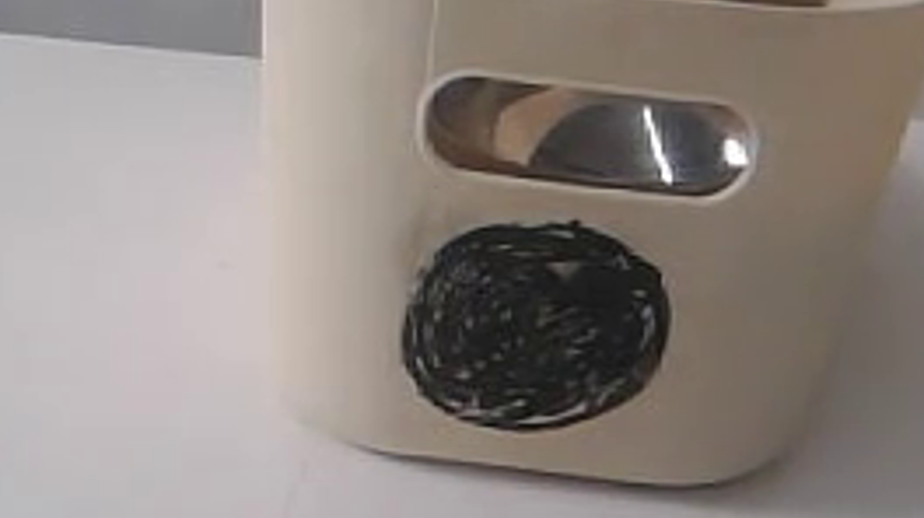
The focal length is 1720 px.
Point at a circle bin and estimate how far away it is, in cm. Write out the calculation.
Position in the image: (484, 316)
Endpoints: (263, 78), (895, 153)
Size in pixels = √((895 − 263)² + (153 − 78)²) = 636 px
True size ≈ 15.7 cm
Distance from the camera = focal length × true size ÷ size in pixels = 1720 × 15.7 ÷ 636 = 42.5 cm
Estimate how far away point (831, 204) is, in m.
0.42
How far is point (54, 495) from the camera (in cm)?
44.9
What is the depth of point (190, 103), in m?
0.67
